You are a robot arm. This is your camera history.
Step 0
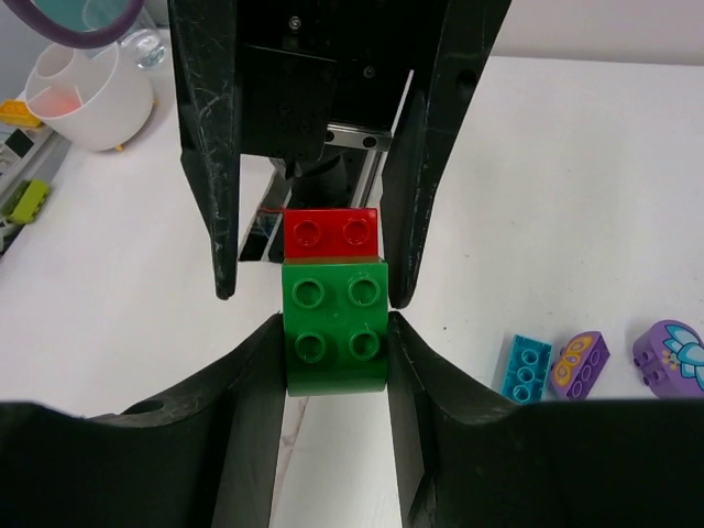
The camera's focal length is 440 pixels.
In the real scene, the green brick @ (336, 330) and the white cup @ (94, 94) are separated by 64.5 cm, point to point.
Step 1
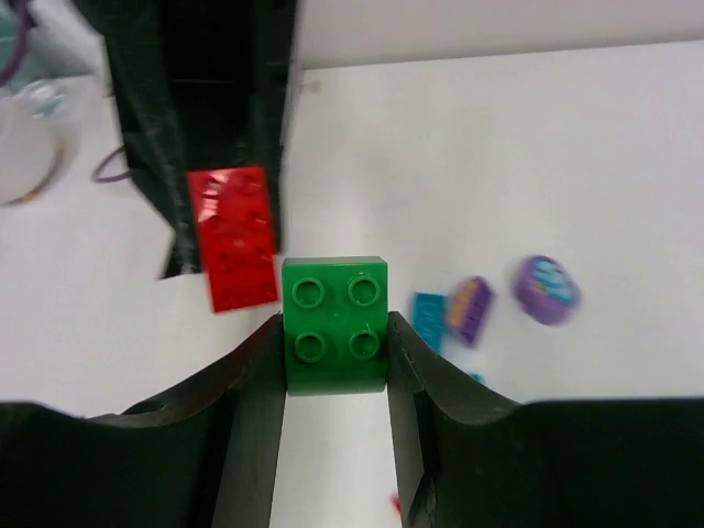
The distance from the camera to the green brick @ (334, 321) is 13.1 cm.
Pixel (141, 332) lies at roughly 46.2 cm from the camera.
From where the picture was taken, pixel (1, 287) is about 52.6 cm away.
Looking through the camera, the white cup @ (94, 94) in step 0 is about 60.1 cm away.
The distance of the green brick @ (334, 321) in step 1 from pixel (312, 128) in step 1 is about 52.1 cm.
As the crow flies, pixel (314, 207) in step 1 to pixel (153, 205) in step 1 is 31.8 cm.
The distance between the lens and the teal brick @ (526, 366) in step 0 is 36.0 cm.
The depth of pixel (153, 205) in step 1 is 21.7 cm.
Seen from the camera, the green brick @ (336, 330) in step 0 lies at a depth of 13.2 cm.
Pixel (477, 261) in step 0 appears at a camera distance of 43.4 cm.
